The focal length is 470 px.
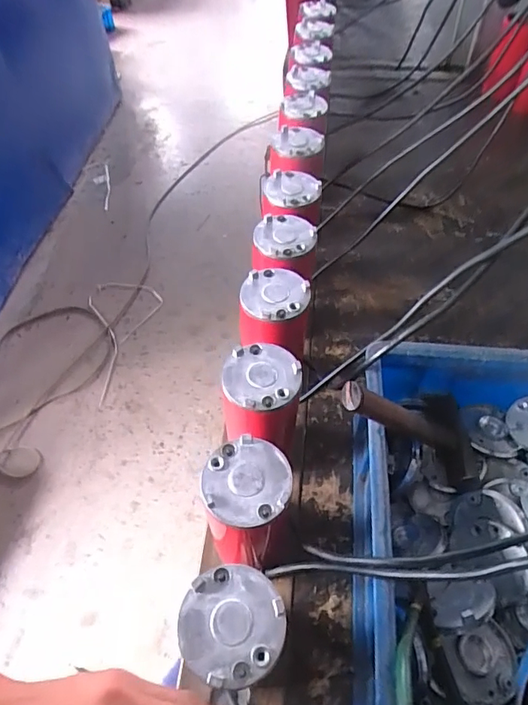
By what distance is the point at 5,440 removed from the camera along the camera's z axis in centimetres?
153.7

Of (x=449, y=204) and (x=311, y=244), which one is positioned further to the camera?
(x=449, y=204)

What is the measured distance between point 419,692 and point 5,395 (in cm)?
162.6

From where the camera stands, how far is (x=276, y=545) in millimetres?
514

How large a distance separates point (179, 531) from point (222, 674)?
3.613 feet

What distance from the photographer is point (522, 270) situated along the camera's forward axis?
0.76m

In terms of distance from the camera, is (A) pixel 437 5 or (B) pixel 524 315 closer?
(B) pixel 524 315

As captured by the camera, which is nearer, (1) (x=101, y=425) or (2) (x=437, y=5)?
(2) (x=437, y=5)

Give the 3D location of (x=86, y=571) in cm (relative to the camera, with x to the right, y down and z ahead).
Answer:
(-48.3, 59.5, 128.8)

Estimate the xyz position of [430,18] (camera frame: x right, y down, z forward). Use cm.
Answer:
(41.7, -83.4, 118.5)

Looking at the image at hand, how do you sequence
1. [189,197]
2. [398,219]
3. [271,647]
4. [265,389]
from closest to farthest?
[271,647], [265,389], [398,219], [189,197]

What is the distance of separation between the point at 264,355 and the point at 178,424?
45.26 inches

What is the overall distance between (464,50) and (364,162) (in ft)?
1.74

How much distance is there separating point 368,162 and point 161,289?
1.30 meters

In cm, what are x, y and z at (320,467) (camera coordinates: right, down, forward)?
(7.0, 14.2, 58.3)

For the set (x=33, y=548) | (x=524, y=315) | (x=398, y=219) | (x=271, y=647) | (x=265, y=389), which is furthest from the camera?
(x=33, y=548)

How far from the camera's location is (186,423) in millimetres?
1558

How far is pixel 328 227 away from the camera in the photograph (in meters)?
0.87

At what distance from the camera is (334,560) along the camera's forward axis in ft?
1.32

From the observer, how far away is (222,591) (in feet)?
1.13

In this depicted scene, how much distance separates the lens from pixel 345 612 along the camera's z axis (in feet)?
1.60

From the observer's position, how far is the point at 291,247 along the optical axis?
558 mm

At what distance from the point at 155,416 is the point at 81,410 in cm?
25.3
